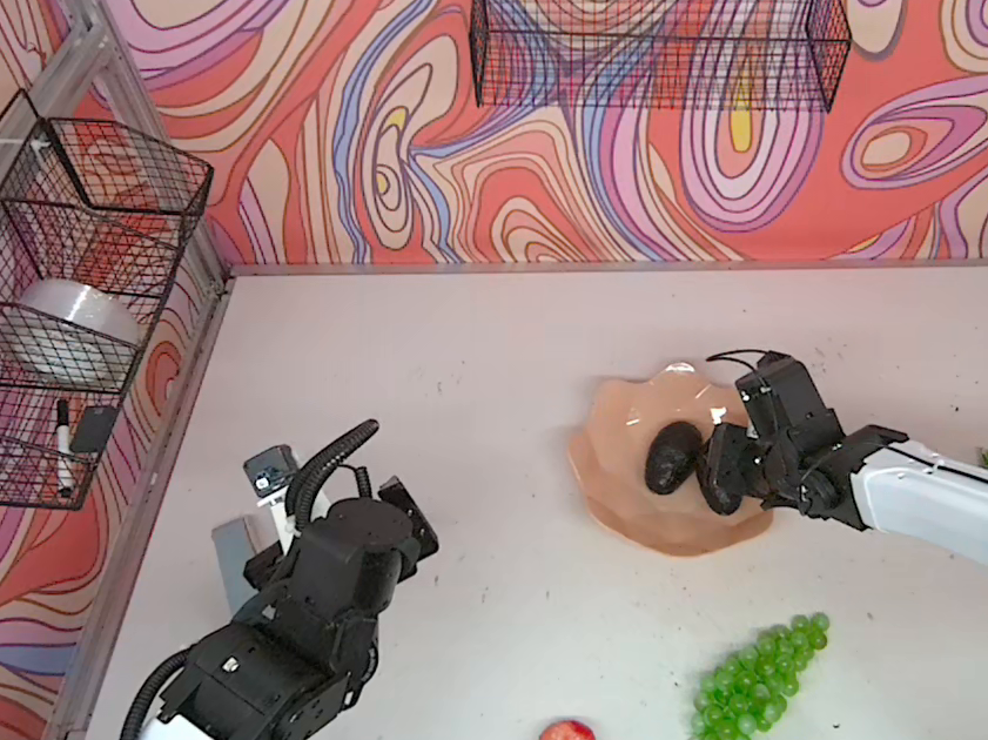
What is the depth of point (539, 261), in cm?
127.6
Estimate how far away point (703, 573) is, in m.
0.937
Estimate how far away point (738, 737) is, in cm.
79.3
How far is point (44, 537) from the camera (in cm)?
88.7
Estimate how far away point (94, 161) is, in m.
0.976
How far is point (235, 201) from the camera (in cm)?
118.1
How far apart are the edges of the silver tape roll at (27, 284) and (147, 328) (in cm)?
10.7
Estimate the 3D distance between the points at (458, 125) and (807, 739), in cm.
81.4
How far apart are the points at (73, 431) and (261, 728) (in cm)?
39.2
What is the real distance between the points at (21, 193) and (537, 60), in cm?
56.1
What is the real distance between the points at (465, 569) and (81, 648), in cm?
42.5
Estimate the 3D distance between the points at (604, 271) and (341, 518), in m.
0.766
